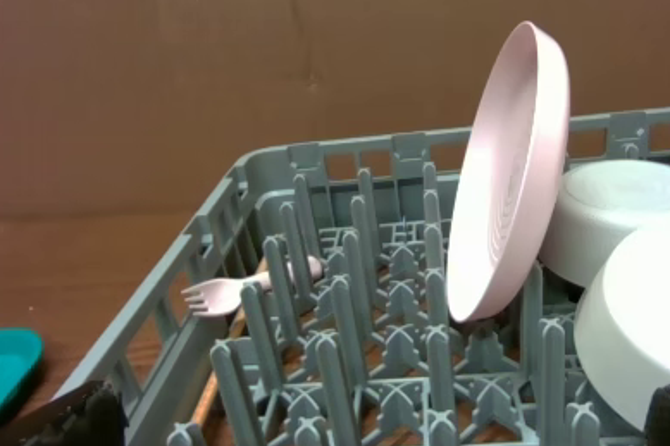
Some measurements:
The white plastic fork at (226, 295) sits 296 mm from the gripper's fingertips.
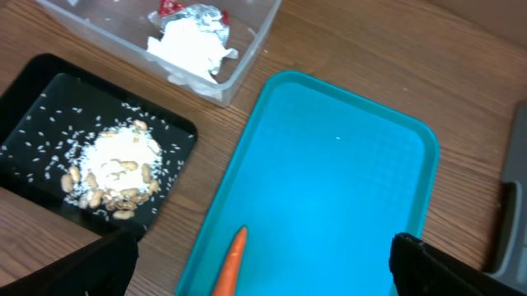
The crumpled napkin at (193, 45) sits 382 mm from the gripper's fingertips.
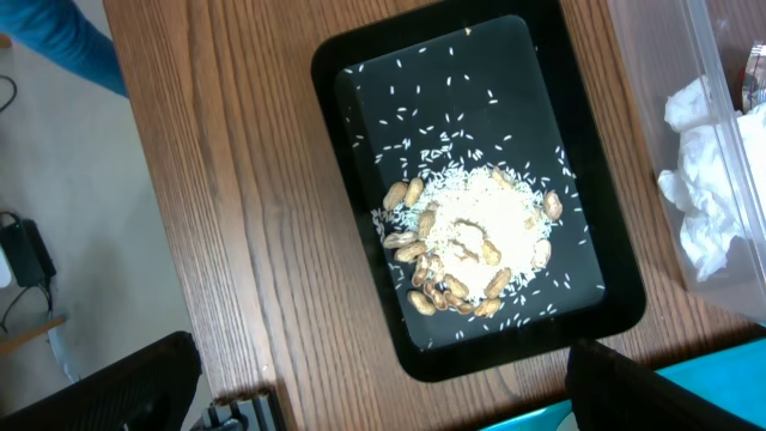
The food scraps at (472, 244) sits 225 mm from the gripper's fingertips.
